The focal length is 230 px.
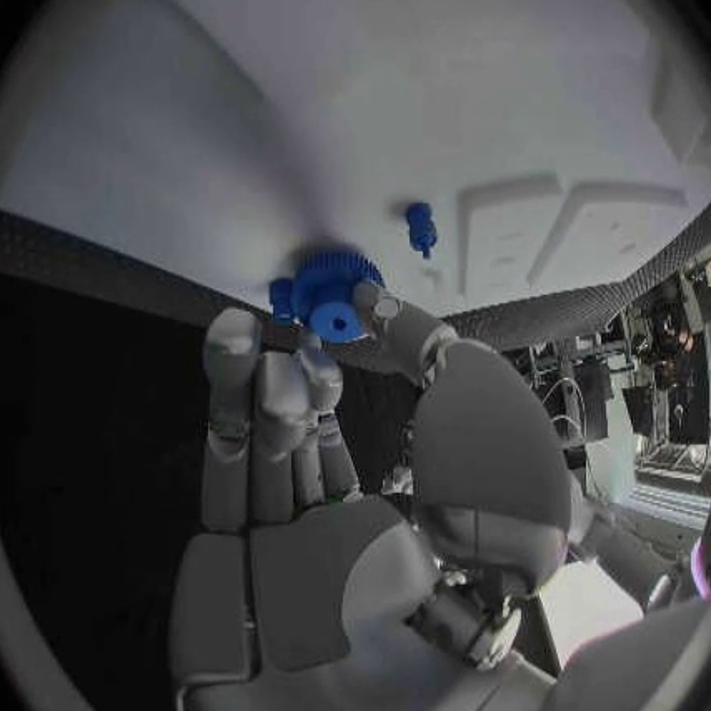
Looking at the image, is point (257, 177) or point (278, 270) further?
point (278, 270)

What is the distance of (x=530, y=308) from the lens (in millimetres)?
242

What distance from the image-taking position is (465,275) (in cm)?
15.5

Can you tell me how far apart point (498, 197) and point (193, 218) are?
0.143m

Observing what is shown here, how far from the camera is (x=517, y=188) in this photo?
0.079 m

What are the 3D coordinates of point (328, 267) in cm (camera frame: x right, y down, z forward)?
(-1.4, -3.8, 11.7)

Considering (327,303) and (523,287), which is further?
(523,287)

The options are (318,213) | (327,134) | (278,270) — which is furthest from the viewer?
(278,270)

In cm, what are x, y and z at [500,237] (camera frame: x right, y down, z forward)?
(8.3, -5.6, 10.9)

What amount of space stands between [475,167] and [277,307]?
0.129 meters

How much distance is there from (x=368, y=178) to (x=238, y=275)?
98mm

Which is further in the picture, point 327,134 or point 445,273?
point 445,273

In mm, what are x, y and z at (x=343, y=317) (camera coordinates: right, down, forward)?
(-7, -18, 128)

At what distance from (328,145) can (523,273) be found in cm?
17.1

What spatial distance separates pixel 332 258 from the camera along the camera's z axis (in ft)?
0.389

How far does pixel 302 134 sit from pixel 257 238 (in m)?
0.057

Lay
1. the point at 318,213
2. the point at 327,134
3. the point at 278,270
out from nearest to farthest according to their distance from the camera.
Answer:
1. the point at 327,134
2. the point at 318,213
3. the point at 278,270

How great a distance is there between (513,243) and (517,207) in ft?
0.114

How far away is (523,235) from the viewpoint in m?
0.105

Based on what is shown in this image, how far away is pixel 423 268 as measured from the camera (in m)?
0.153

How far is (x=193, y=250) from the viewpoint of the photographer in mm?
103

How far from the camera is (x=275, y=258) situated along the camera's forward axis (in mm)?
127

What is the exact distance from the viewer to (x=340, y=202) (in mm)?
94
